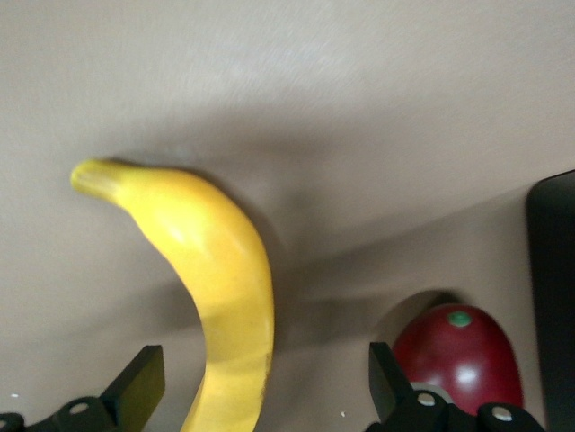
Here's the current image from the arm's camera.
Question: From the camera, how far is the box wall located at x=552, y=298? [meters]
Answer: 0.180 m

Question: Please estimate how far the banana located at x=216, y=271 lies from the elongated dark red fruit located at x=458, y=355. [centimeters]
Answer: 11.2 cm

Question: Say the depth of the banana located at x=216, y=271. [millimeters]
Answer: 146 mm

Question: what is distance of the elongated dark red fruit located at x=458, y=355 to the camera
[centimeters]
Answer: 15.1 cm

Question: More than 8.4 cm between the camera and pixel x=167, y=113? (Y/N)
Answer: Y

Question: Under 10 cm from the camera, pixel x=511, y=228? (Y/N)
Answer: N

